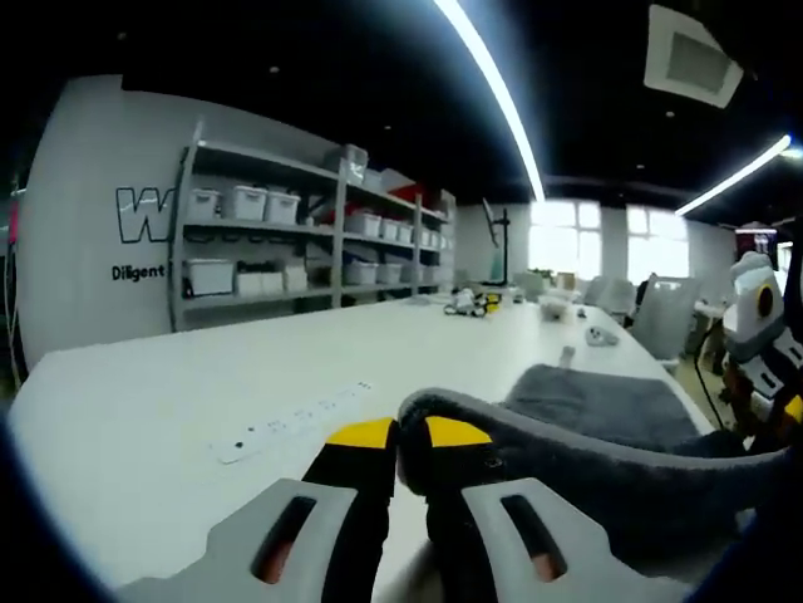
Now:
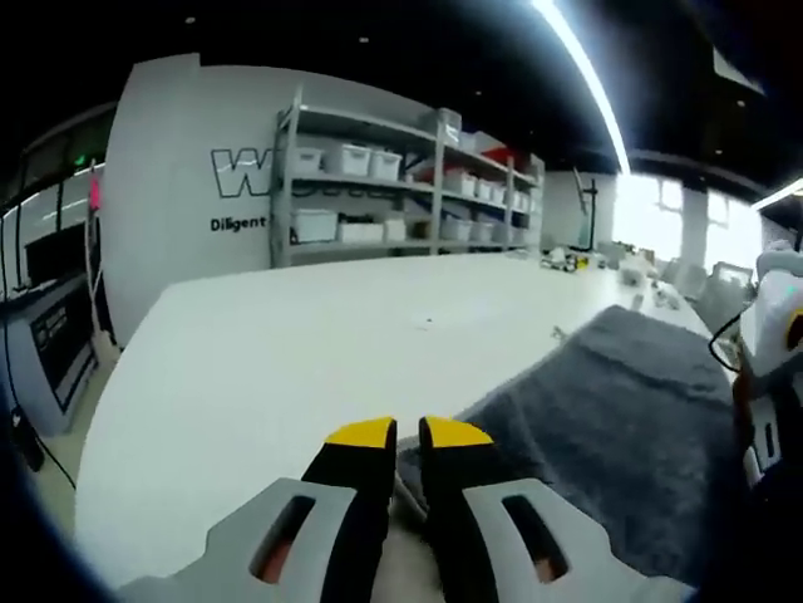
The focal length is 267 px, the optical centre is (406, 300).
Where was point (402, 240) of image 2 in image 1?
[303, 289]
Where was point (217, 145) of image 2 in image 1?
[122, 183]
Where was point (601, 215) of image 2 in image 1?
[515, 244]
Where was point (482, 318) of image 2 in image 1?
[322, 435]
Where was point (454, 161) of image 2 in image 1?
[359, 201]
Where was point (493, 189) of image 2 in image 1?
[400, 228]
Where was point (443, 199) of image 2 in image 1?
[345, 242]
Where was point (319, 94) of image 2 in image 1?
[220, 130]
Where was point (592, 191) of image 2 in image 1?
[504, 222]
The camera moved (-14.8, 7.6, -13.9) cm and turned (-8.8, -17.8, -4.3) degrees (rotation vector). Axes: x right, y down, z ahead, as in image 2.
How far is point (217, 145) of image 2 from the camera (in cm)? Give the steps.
Match in image 1: (122, 183)
Lens distortion: too large to triangulate
Depth ≈ 160.5 cm
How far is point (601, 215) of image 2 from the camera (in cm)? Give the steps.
Match in image 1: (515, 244)
Lens distortion: too large to triangulate
Depth ≈ 441.2 cm
